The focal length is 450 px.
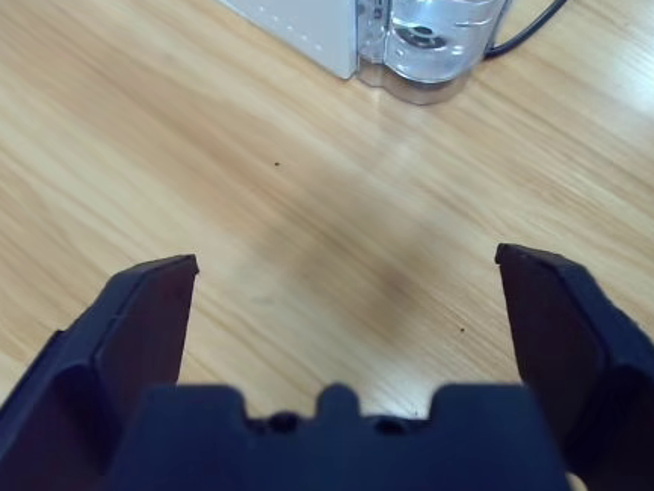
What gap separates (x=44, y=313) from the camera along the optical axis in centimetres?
28.7

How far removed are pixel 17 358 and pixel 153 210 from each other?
0.125 meters

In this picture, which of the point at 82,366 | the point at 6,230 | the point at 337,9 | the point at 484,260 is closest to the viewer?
the point at 82,366

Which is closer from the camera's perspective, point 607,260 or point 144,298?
point 144,298

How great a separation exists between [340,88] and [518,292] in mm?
239

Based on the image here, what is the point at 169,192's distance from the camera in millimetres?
303

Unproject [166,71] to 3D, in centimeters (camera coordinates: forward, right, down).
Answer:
(32.6, -11.2, -12.1)

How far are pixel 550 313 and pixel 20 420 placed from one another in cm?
9.6

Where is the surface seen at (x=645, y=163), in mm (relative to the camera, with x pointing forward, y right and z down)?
(288, 205, -52)

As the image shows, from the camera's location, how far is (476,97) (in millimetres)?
307

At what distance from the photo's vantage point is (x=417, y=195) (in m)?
0.292

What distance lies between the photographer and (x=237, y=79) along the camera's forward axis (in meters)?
0.321

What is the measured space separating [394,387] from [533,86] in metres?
0.219

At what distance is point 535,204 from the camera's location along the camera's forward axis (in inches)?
11.24

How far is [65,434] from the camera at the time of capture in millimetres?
71

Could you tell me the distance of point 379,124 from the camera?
30.6 centimetres

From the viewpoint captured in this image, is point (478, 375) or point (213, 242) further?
point (213, 242)

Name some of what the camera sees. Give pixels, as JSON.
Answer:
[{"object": "water tank", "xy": [444, 2]}]
